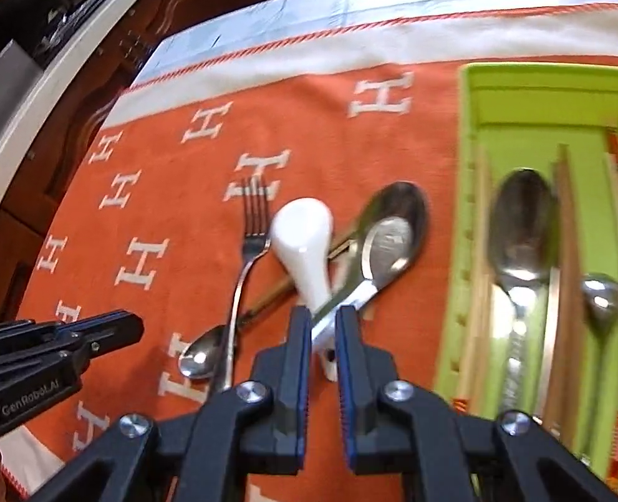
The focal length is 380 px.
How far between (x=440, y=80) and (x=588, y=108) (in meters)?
0.12

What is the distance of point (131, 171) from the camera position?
36.6 cm

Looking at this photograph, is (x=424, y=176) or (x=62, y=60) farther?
(x=62, y=60)

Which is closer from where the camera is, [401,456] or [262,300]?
[401,456]

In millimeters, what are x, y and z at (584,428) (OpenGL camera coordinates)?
(128, -88, -131)

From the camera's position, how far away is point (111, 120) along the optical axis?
45.1 centimetres

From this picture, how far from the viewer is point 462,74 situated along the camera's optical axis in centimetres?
19.0

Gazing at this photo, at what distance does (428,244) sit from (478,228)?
31 millimetres

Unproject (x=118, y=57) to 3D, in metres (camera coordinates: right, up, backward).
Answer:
(-0.364, 0.354, -0.582)

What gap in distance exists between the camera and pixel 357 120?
10.59 inches

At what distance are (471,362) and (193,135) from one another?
310mm

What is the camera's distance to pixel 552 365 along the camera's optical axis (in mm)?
149

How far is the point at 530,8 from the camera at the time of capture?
0.26 metres

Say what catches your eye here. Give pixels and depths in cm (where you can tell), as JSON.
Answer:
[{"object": "small spoon", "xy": [601, 297], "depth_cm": 14.5}, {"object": "large spoon", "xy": [521, 237], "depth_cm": 16.4}, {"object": "tray", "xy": [476, 175]}]

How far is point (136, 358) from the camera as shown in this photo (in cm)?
25.4

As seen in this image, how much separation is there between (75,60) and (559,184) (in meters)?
0.67

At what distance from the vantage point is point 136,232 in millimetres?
316
